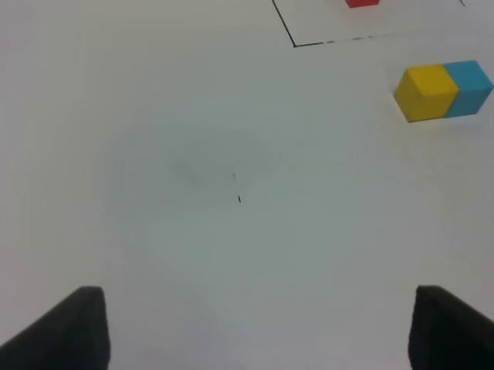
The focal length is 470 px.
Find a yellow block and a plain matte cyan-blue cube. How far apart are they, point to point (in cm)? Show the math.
Yellow block: pixel (426, 92), depth ≈ 44.3 cm
Plain matte cyan-blue cube: pixel (474, 84), depth ≈ 45.2 cm
Offset across the image ≈ 5.0 cm
Depth offset = 45.2 − 44.3 = 0.9 cm
Straight-line distance = √(offset across the image² + depth offset²) = √(5.0² + 0.9²) = 5.1 cm
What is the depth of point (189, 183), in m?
0.415
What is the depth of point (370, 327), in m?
0.350
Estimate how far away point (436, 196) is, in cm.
42.3
